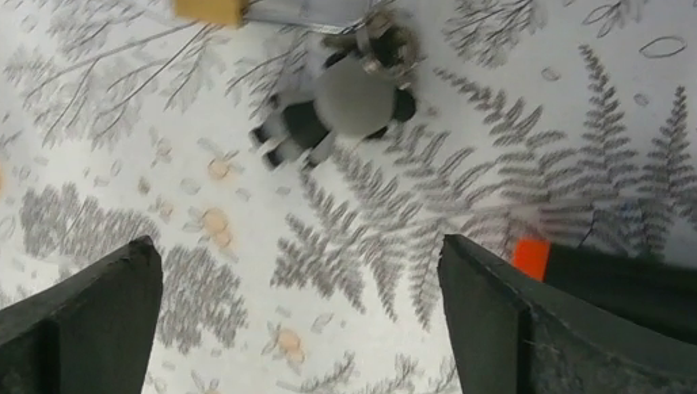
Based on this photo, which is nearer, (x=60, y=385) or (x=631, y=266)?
(x=60, y=385)

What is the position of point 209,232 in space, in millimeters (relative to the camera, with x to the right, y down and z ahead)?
(-59, 15, 246)

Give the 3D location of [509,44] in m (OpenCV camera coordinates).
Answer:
(0.048, -0.047, 0.180)

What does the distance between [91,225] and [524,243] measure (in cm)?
19.4

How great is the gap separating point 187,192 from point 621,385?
0.201m

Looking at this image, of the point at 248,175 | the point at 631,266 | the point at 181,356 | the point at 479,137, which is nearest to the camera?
the point at 631,266

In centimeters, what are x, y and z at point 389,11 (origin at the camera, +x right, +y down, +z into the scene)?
(1.3, -6.0, 18.8)

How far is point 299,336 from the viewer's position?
0.249 meters

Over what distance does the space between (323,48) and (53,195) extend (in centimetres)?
16.0

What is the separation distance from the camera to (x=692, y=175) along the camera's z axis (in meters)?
0.177

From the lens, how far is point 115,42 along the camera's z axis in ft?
0.750

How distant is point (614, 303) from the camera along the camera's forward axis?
170 millimetres

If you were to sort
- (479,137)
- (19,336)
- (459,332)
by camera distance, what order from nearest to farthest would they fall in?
(19,336) → (459,332) → (479,137)

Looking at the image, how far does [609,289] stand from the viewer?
171mm

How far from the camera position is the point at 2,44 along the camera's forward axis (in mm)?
250

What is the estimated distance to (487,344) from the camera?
0.116 m

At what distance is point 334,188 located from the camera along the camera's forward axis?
218 millimetres

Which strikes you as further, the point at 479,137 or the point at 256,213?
the point at 256,213

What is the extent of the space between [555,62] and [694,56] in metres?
0.035

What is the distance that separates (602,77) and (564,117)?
15 millimetres

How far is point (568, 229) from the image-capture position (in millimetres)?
194

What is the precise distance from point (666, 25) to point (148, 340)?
15.9 cm

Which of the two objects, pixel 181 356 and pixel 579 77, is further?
pixel 181 356
